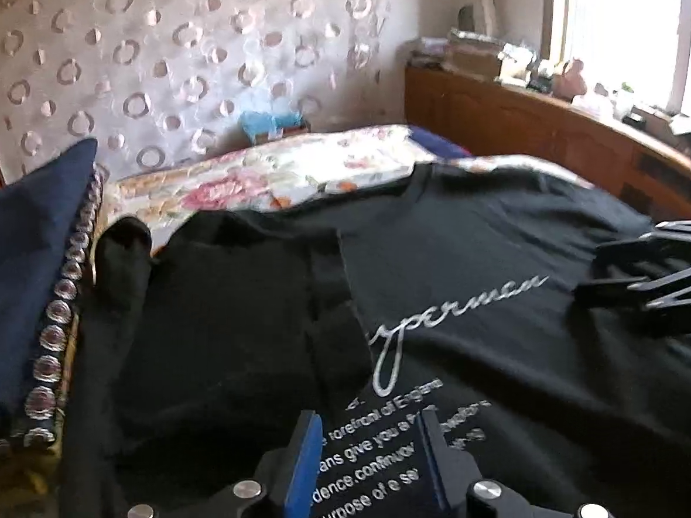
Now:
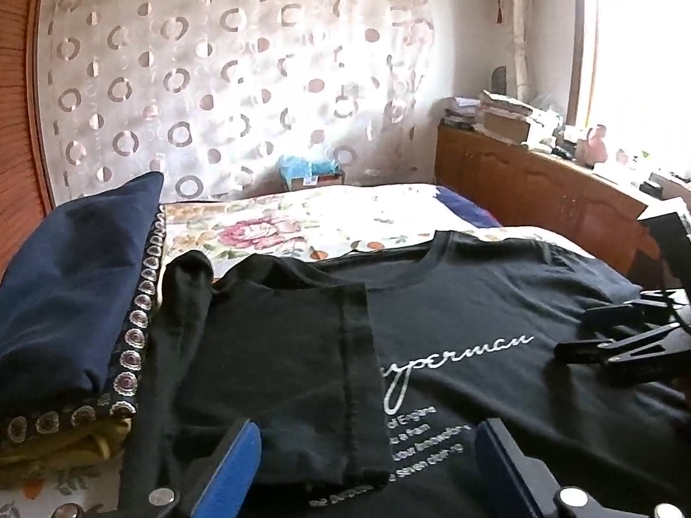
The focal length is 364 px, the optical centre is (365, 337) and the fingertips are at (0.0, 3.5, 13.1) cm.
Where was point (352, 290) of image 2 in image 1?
[320, 238]
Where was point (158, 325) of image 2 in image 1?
[89, 315]
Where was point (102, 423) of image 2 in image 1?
[23, 456]
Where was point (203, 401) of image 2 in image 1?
[146, 402]
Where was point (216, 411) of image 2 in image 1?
[161, 412]
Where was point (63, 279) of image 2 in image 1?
out of view
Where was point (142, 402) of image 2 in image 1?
[74, 417]
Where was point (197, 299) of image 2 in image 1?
[132, 274]
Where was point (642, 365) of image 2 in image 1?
[687, 311]
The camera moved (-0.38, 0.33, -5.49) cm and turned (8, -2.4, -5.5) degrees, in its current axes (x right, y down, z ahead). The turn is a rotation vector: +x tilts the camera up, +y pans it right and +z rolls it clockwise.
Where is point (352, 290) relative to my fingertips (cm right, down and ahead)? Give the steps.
In image 1: (320, 238)
Lens distortion: small
Without the rotation = (320, 238) rotated by (-8, 2.4, 5.5) degrees = (343, 288)
Shift in x = 343 - 352 = -9 px, too small to triangulate
Estimated depth ≈ 30.3 cm
Right of the camera = (x - centre x) × depth / focal length = (352 - 365) × 30.3 / 364 = -1.1 cm
Down from the camera = (y - centre y) × depth / focal length = (290 - 337) × 30.3 / 364 = -3.9 cm
From the fingertips = (right, down, depth) - fingertips = (-1.1, -3.9, 30.3) - (0.0, 3.5, 13.1) = (-1.1, -7.4, 17.2) cm
Would the fingertips close on that exact spot? no
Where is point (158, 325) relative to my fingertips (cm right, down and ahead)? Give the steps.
In image 1: (89, 315)
Lens distortion: too large to triangulate
Estimated depth ≈ 22.2 cm
Right of the camera ≈ -14.3 cm
Down from the camera ≈ -0.8 cm
From the fingertips = (right, down, depth) - fingertips = (-14.3, -0.8, 22.2) - (0.0, 3.5, 13.1) = (-14.3, -4.3, 9.1) cm
Would the fingertips close on that exact spot? no
